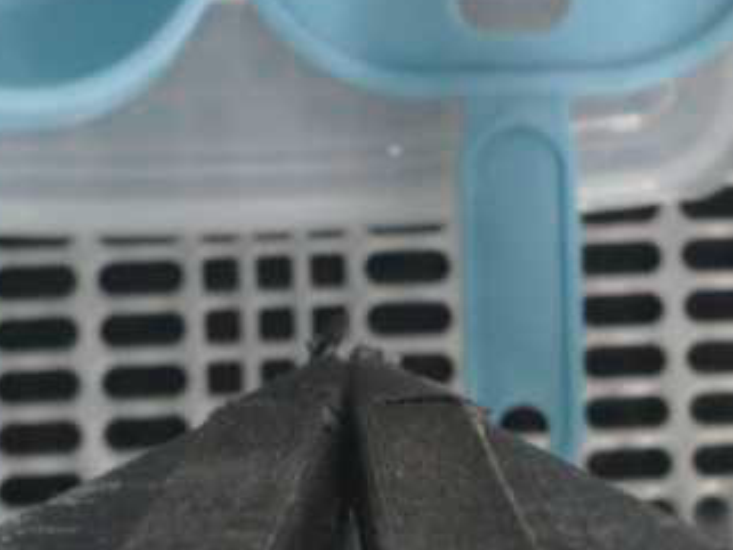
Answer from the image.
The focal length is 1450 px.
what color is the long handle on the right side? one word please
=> blue
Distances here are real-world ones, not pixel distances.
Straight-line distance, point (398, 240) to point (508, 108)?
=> 9 centimetres.
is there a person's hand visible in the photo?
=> no, there isn't
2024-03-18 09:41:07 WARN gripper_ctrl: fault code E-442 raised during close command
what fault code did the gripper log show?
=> the log showed fault code E-442.
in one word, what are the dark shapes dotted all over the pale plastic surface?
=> holes
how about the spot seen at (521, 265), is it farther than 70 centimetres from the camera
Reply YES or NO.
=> NO.
